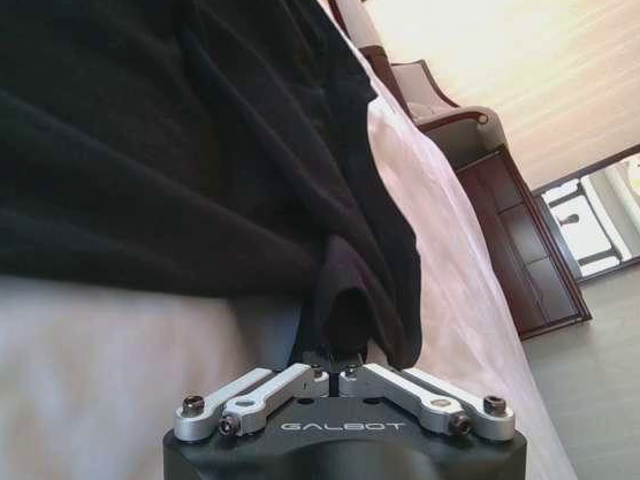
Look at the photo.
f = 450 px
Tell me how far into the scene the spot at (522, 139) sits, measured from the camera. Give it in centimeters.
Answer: 325.5 centimeters
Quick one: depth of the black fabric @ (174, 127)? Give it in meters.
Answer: 0.213 meters
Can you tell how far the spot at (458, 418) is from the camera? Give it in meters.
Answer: 0.114 meters
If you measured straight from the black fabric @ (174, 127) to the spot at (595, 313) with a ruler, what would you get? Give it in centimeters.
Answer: 321.1 centimeters
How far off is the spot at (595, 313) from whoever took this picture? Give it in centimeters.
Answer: 283.0 centimeters
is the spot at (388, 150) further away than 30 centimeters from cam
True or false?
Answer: True
